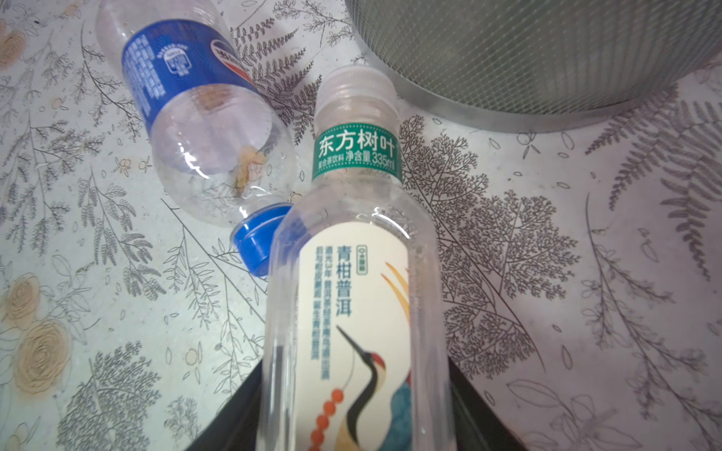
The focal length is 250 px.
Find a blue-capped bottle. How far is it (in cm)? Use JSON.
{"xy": [224, 155], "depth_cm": 11.1}
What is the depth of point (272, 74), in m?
0.172
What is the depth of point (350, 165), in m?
0.093
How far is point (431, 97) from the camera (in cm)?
13.6
